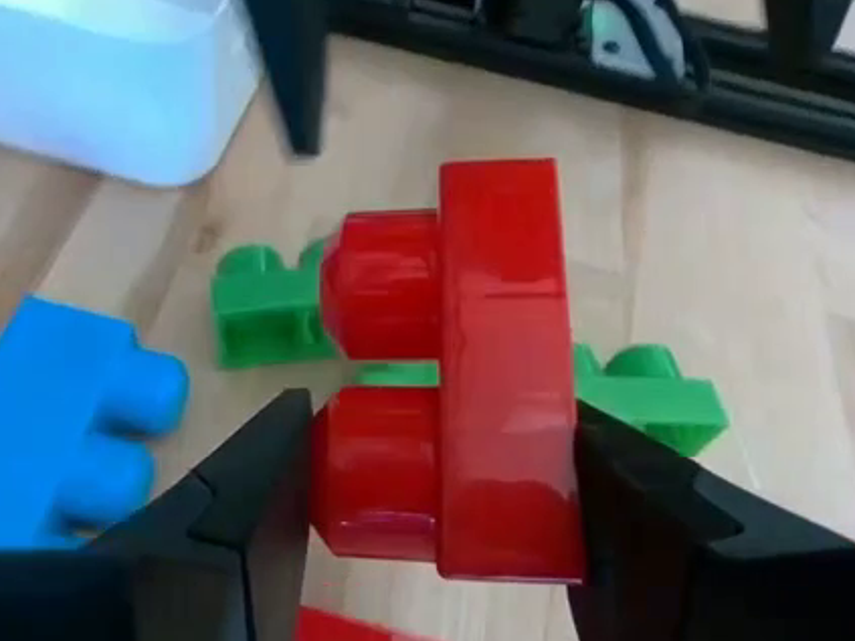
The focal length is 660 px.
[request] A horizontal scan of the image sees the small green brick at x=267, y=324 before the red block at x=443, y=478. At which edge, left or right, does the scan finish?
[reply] right
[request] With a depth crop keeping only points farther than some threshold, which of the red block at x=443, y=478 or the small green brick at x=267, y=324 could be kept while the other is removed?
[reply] the small green brick
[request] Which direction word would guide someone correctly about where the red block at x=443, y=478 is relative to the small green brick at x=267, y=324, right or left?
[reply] right
